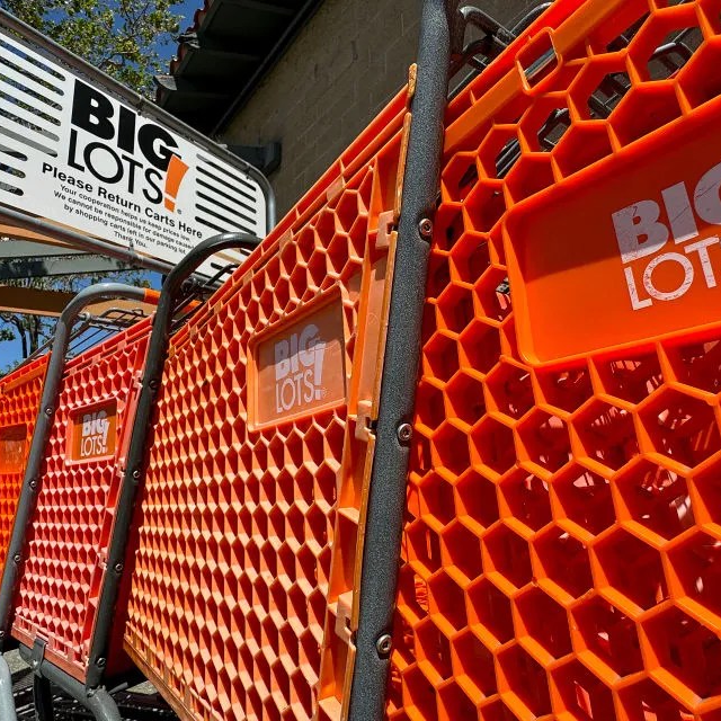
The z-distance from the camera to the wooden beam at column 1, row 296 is 2948 millimeters.
